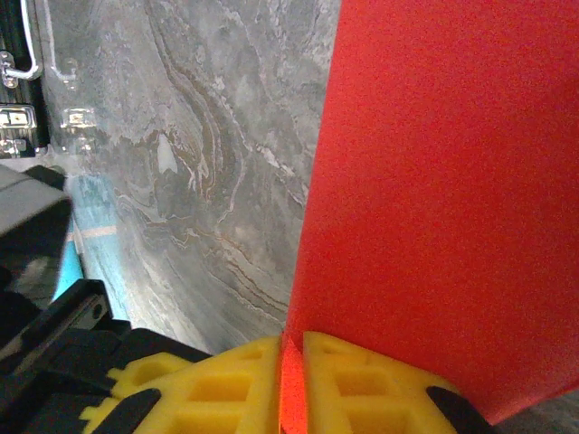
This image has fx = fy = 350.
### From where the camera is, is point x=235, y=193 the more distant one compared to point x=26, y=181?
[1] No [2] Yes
2

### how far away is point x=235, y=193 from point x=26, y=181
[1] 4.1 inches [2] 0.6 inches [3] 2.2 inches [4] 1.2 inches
3

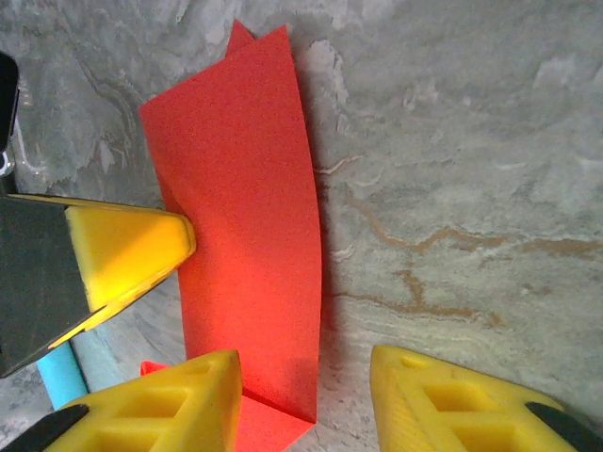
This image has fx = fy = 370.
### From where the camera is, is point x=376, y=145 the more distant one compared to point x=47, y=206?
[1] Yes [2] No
2

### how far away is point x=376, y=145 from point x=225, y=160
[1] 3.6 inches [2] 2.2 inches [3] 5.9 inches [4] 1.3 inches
2

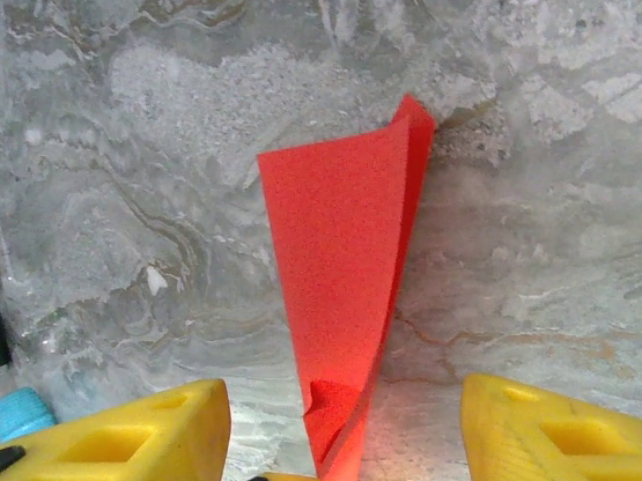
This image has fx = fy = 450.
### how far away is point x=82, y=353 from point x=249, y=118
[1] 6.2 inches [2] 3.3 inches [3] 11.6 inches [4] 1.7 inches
3

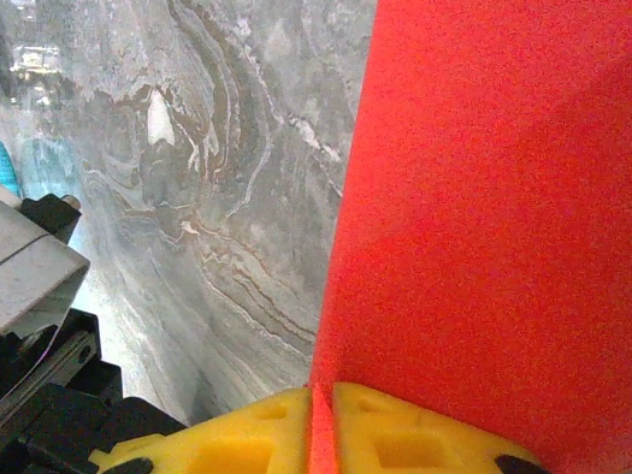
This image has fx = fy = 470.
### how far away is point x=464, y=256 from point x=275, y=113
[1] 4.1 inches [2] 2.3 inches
2

